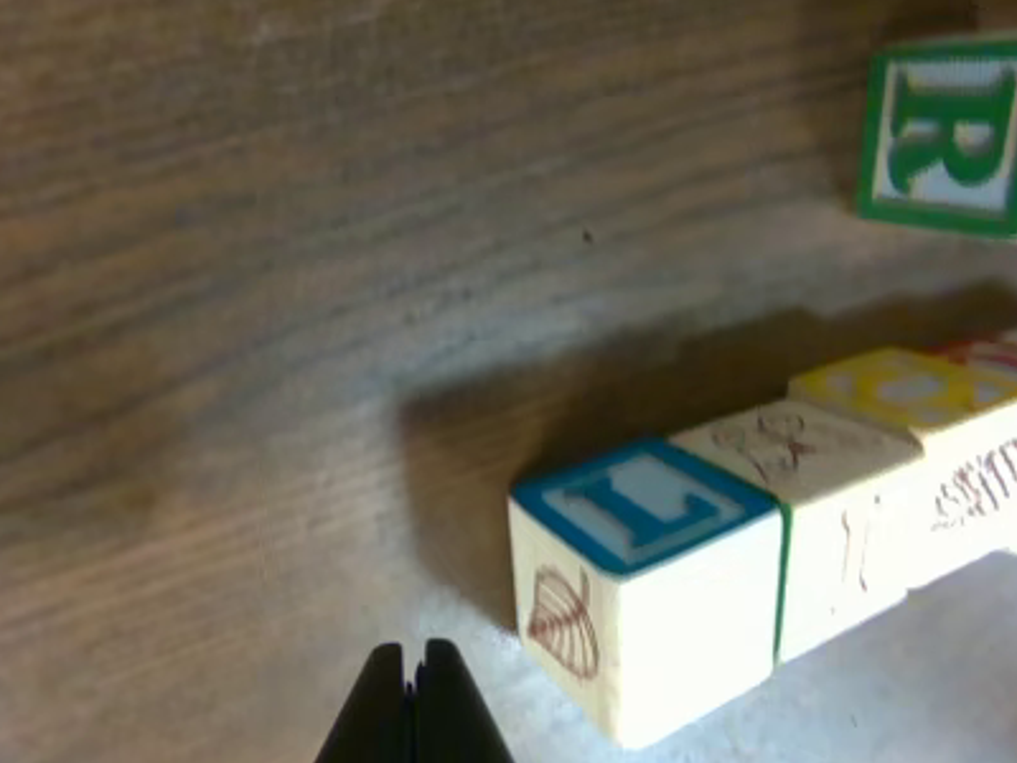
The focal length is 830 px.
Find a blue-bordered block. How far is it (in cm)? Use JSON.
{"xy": [641, 532], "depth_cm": 11.8}
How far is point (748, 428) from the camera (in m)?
0.143
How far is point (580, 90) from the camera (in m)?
0.117
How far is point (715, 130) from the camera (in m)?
0.131
